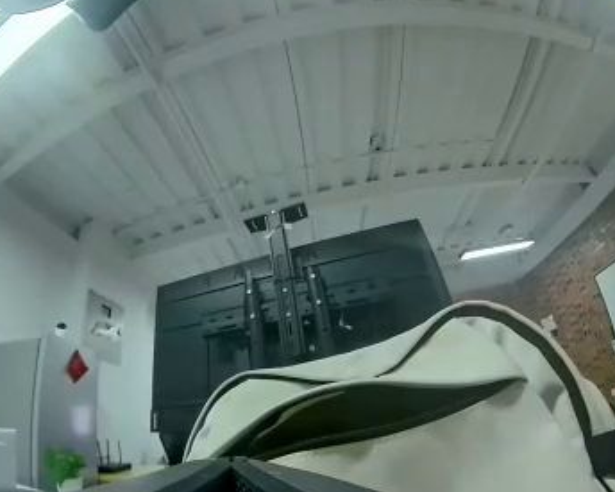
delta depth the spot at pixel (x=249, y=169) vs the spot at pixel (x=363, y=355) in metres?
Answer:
~2.03 metres
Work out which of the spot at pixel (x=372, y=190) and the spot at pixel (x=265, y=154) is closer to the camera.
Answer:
the spot at pixel (x=265, y=154)
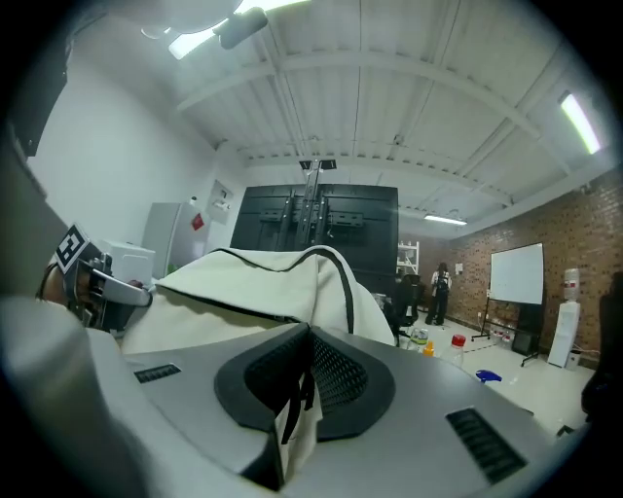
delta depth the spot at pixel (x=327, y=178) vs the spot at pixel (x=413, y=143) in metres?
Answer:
~1.23 metres
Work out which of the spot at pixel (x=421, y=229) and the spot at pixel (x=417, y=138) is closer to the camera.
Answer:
the spot at pixel (x=417, y=138)
